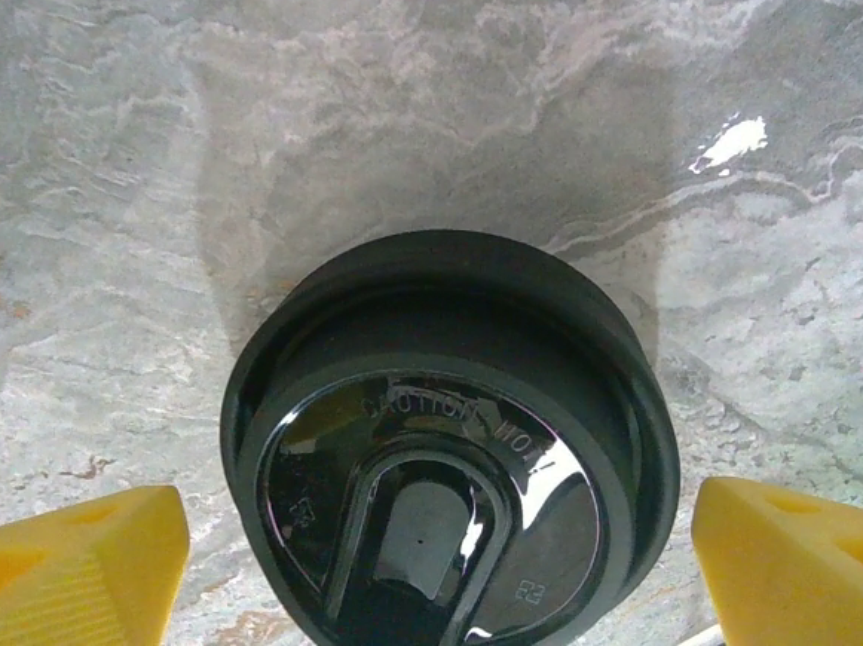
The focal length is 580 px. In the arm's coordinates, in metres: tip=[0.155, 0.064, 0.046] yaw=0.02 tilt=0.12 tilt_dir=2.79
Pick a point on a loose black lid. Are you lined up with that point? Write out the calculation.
Loose black lid: at (447, 453)
Spot straight below the gripper: (443, 492)
Offset right in the image ≈ 0.001 m
Offset up in the image ≈ 0.009 m
Image right, in the arm's axes = (cos(yaw), sin(yaw)) = (cos(0.02), sin(0.02)) = (1.000, 0.020)
Image up, in the arm's axes = (-sin(yaw), cos(yaw)) = (-0.020, 1.000)
Move = offset right × image right + offset up × image up = 0.001 × (1.000, 0.020) + 0.009 × (-0.020, 1.000) = (0.001, 0.009) m
New position = tip + move = (0.155, 0.064) + (0.001, 0.009) = (0.156, 0.073) m
Length of the move = √(0.001² + 0.009²) = 0.009 m
Lined up (within 0.02 m)? 0.009 < 0.02, so yes
